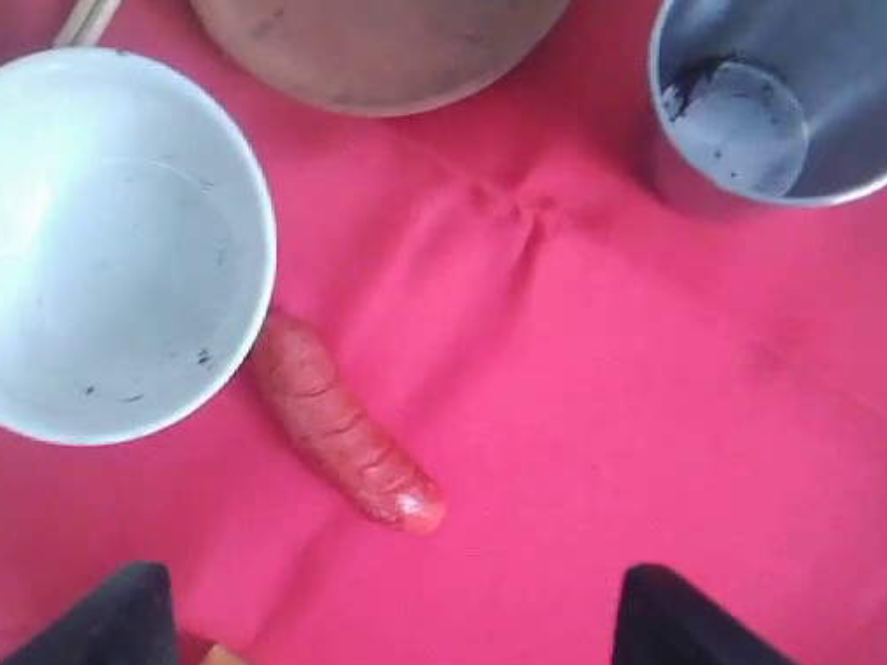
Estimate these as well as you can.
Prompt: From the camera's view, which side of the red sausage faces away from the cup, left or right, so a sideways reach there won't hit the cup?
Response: Right.

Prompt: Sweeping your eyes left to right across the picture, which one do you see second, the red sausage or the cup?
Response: The red sausage.

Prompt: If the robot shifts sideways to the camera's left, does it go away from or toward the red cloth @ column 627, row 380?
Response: Away from.

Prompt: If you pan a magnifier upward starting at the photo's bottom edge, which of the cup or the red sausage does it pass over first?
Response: The red sausage.

